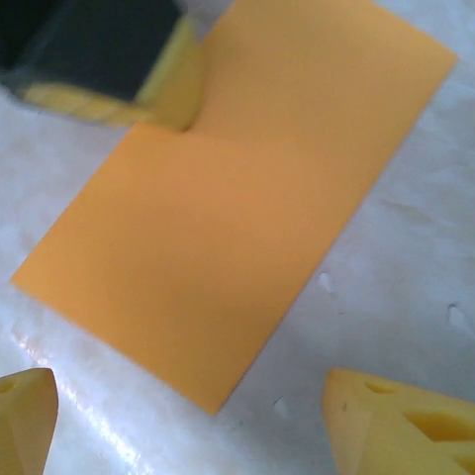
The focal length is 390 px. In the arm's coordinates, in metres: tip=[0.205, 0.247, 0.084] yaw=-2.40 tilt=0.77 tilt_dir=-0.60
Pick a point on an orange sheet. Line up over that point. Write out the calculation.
Orange sheet: pixel (184, 251)
Going straight down, the gripper lands at: (227, 376)
Offset right in the image ≈ -0.018 m
Offset up in the image ≈ 0.054 m
Image right, in the arm's axes = (cos(yaw), sin(yaw)) = (cos(-2.40), sin(-2.40)) = (-0.737, -0.675)
Image up, in the arm's axes = (-sin(yaw), cos(yaw)) = (0.675, -0.737)
Move = offset right · image right + offset up · image up = -0.018 · (-0.737, -0.675) + 0.054 · (0.675, -0.737) = (0.050, -0.028) m
Target = tip + move = (0.205, 0.247) + (0.050, -0.028) = (0.255, 0.219) m
Length of the move = √(0.050² + (-0.028)²) = 0.057 m
Lined up before moving (within 0.02 m)? 0.057 ≥ 0.02, so no
